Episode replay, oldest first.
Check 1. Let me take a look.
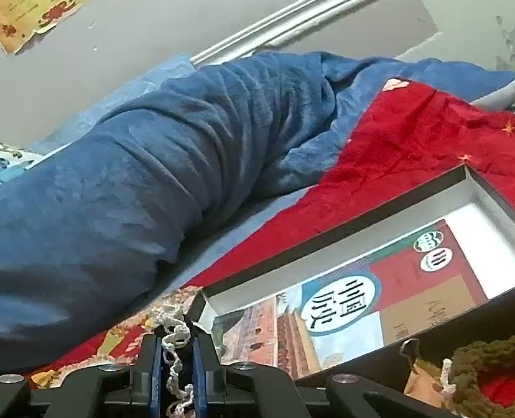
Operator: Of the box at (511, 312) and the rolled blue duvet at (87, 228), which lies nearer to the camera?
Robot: box
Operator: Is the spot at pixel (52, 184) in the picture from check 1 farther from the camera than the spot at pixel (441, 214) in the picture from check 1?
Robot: Yes
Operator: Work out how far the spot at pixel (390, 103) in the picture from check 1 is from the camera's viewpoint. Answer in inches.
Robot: 29.1
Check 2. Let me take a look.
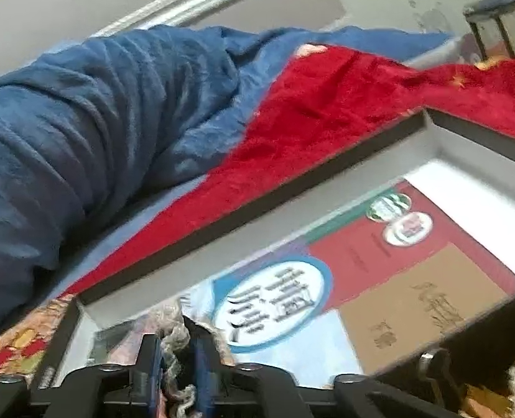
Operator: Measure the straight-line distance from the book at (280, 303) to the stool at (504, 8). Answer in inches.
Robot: 50.5
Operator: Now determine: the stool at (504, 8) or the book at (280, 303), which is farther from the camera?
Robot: stool
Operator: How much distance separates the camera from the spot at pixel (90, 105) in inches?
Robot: 24.3
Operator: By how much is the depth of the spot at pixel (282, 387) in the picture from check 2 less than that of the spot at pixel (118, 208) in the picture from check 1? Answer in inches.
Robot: 23.6
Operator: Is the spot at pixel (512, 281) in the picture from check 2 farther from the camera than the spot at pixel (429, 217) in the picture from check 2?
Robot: No
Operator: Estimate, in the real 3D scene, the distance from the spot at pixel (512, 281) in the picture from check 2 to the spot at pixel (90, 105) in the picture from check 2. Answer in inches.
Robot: 23.0
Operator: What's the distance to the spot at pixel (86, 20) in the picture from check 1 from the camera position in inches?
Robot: 47.0
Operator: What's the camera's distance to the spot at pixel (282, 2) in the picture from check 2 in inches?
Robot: 48.0
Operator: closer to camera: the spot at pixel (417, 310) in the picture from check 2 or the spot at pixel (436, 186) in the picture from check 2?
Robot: spot at pixel (417, 310) in the picture from check 2
